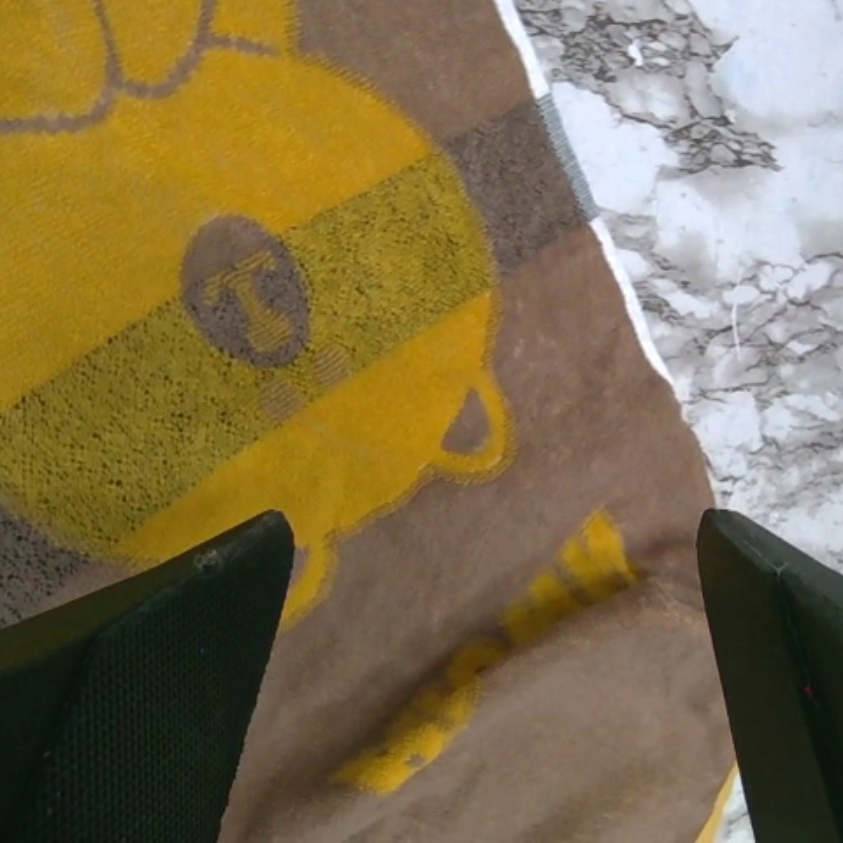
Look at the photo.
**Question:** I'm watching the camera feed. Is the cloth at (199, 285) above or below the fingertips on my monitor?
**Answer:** above

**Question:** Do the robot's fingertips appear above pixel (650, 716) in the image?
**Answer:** yes

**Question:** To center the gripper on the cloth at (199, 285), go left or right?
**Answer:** left

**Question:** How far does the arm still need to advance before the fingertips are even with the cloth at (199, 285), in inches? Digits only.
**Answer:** 3.3

